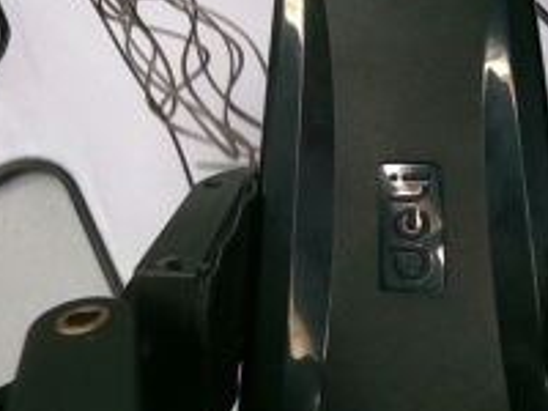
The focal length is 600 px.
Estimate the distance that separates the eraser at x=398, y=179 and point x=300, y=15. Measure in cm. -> 3.0 cm
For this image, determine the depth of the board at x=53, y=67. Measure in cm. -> 21.2 cm
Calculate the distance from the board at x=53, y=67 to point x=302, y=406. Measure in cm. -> 17.2 cm
